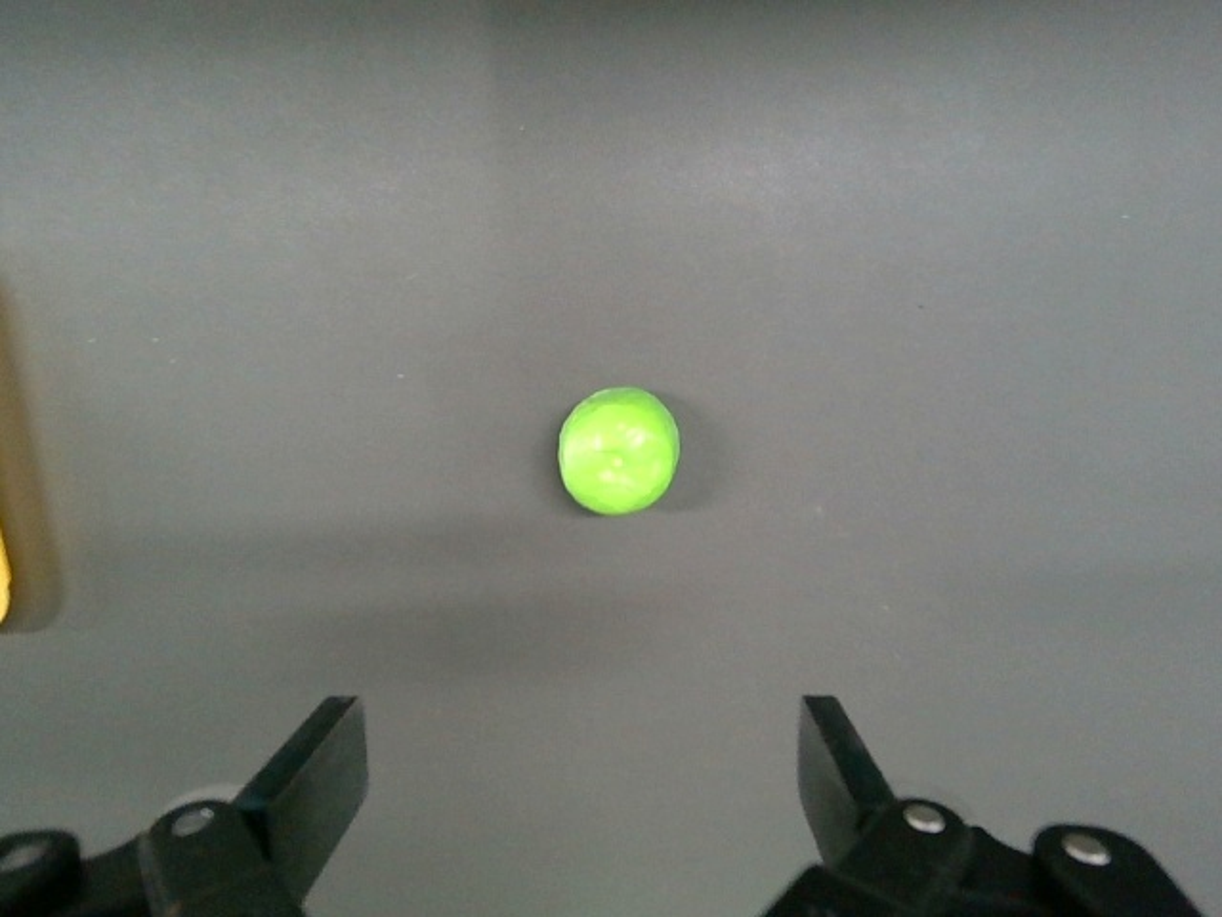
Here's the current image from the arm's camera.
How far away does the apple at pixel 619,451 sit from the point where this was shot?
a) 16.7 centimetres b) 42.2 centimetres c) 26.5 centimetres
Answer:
b)
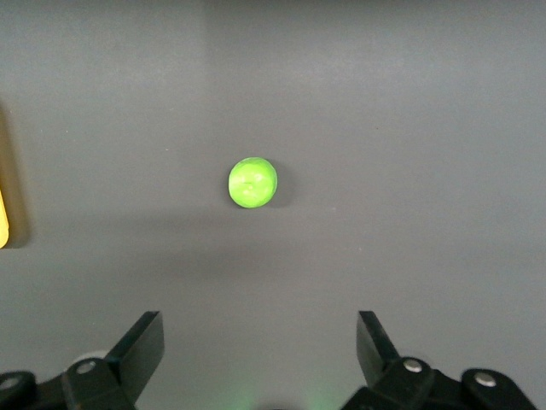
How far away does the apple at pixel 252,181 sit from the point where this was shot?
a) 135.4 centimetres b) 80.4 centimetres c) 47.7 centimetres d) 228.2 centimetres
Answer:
c)
